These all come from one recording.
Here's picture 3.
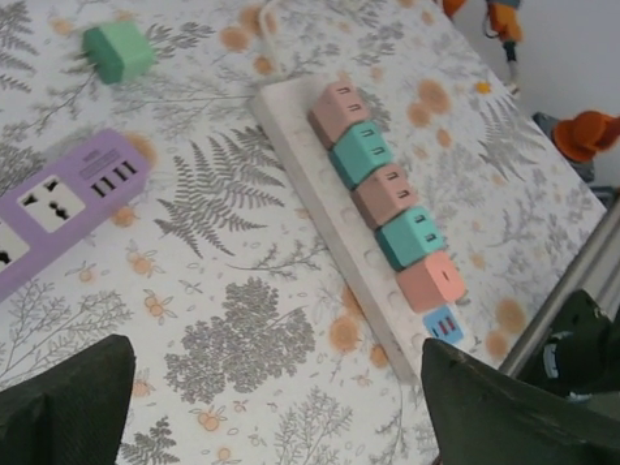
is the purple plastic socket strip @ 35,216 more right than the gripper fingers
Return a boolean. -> False
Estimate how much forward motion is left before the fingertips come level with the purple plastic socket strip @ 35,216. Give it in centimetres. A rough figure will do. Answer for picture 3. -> 18 cm
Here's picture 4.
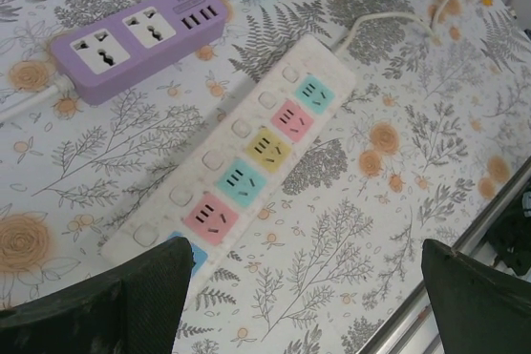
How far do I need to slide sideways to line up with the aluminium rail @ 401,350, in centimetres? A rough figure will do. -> 10 cm right
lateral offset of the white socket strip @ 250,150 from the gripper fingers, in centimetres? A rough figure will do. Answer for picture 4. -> 5 cm left
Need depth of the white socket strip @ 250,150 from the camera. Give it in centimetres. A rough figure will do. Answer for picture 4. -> 34 cm
